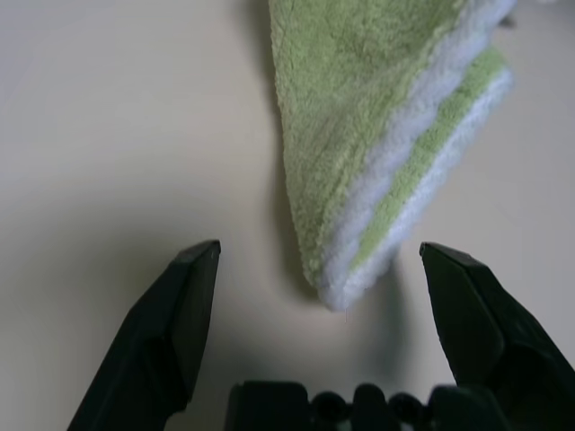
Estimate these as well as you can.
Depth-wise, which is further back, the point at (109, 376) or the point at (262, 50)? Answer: point at (262, 50)
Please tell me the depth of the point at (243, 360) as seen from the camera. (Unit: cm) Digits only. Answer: 12.0
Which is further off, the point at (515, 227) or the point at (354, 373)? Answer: point at (515, 227)
